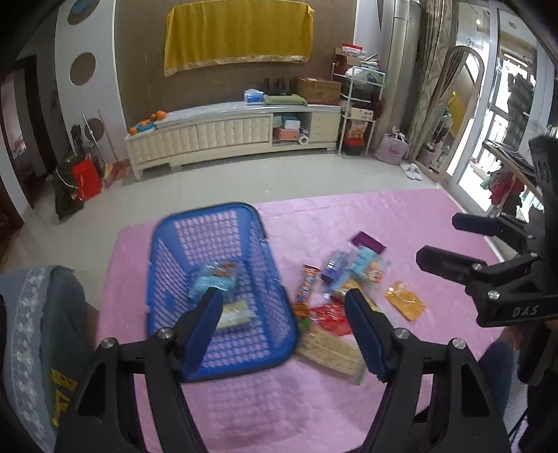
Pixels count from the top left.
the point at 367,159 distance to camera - 1.73 metres
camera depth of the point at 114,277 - 0.36 metres
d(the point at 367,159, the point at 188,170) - 1.51 metres
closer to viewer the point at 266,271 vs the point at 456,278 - the point at 456,278
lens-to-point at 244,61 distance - 1.22 metres
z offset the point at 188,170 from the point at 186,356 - 1.38 metres
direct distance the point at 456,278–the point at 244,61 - 1.79 metres
